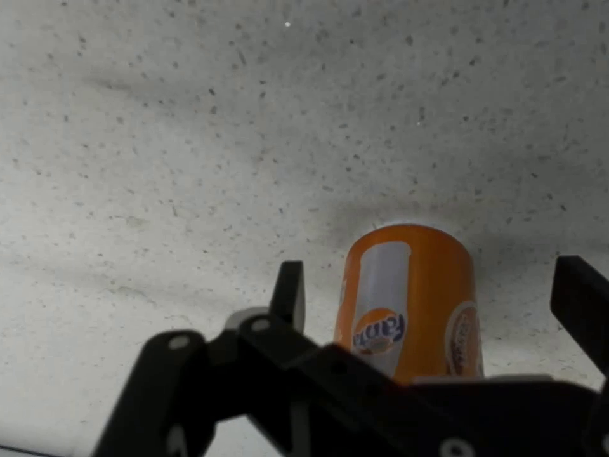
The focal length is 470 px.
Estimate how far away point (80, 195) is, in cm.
20.4
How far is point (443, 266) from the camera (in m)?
0.167
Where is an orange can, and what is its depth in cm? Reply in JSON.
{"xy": [405, 327], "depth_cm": 14.7}
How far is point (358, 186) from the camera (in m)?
0.178
